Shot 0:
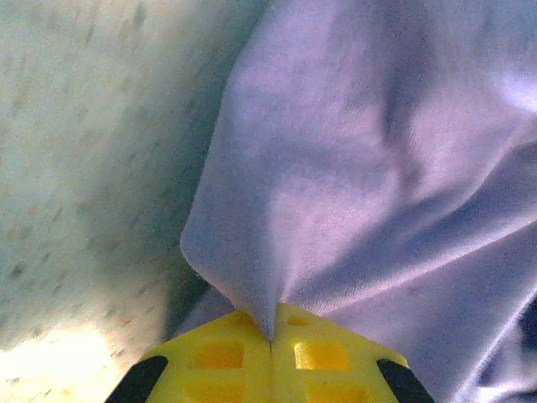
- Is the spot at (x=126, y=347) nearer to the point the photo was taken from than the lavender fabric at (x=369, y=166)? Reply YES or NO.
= YES
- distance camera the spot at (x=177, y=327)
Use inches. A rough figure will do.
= 5
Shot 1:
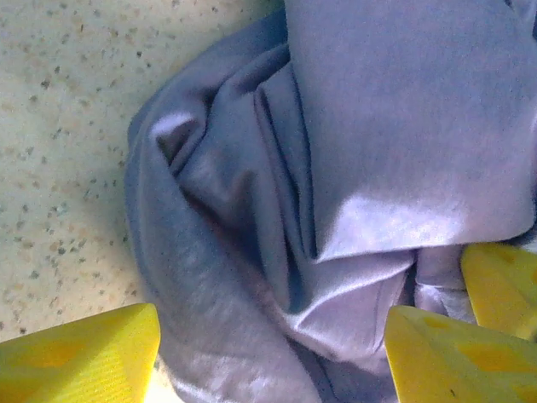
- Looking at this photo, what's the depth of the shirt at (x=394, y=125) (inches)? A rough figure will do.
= 4
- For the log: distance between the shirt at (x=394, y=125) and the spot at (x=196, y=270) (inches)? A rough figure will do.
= 3
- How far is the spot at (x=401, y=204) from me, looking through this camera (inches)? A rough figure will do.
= 4
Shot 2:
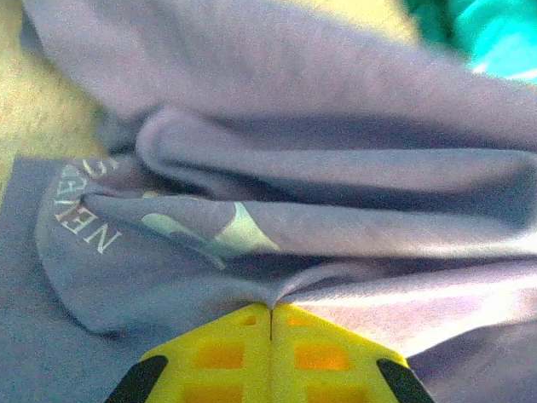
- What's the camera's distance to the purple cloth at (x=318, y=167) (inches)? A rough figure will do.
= 5
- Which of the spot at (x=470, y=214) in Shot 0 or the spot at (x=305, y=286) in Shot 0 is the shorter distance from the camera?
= spot at (x=305, y=286) in Shot 0
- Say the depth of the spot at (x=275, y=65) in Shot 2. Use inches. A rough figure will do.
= 5
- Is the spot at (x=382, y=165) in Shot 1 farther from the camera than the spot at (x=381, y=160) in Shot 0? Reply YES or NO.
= NO
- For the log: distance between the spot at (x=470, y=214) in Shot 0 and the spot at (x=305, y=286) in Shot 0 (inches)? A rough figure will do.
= 4
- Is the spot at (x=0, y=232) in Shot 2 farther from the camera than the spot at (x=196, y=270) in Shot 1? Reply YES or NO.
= YES
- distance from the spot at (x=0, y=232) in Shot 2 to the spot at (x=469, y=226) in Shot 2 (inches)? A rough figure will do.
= 8
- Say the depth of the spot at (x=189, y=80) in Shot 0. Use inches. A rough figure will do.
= 4
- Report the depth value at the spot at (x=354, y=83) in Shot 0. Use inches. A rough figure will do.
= 5
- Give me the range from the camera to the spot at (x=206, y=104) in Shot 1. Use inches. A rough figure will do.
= 5
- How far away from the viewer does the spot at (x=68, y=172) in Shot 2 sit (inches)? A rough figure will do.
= 7
